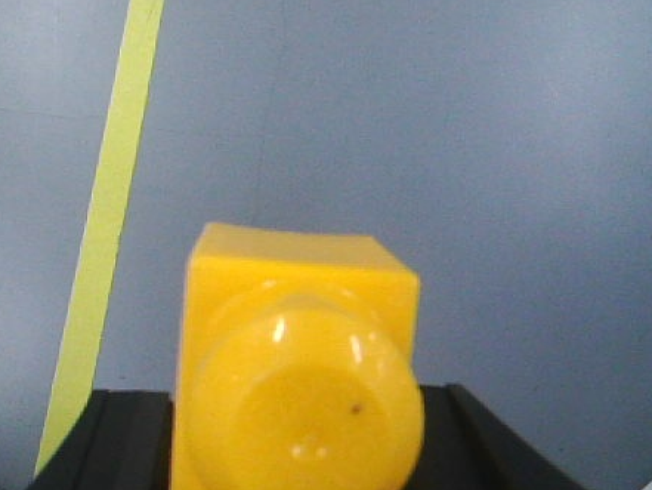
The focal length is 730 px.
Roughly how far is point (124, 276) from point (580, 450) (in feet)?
2.393

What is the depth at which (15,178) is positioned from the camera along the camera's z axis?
113.8cm

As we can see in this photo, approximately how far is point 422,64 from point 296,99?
212 millimetres

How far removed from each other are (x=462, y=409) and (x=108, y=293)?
1067 mm

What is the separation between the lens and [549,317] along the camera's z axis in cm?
114.4

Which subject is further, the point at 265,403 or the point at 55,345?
the point at 55,345

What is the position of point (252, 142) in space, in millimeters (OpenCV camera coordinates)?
(-119, -164, 1178)

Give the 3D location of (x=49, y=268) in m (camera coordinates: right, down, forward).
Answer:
(-0.428, 0.037, 1.114)

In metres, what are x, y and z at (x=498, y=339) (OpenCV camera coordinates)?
(0.260, 0.143, 1.134)

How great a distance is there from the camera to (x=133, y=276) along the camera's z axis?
1122 mm

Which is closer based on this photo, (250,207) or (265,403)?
(265,403)

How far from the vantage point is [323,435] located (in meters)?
0.092

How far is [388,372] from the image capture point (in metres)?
0.093

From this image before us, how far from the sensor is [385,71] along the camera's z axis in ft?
3.942

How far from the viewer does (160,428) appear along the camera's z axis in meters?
0.100

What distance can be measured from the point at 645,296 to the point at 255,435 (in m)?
1.180

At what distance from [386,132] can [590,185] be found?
32.9 cm

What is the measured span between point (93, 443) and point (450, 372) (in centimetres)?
106.2

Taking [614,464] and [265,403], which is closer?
[265,403]

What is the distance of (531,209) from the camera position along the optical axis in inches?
46.23

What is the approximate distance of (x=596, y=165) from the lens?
1.198 metres
